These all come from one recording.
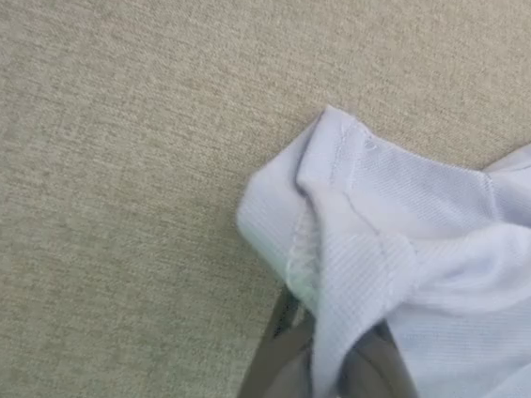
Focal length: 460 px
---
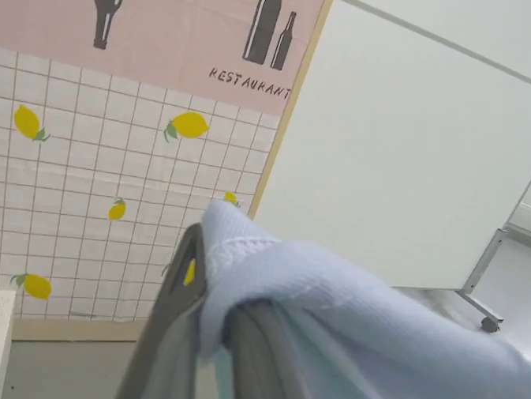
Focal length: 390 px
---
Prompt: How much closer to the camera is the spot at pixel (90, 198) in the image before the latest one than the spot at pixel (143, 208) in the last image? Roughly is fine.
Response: 25 inches.

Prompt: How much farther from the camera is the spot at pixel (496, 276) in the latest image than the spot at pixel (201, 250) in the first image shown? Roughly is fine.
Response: 86 inches.

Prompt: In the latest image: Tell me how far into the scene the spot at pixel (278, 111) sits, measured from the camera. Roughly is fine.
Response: 32 inches.

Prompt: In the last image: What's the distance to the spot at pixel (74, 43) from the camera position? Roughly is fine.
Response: 23 inches.

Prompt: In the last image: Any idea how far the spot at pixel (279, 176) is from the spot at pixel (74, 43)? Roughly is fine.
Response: 26 inches.

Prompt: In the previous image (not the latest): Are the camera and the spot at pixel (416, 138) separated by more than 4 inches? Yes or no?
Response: Yes.

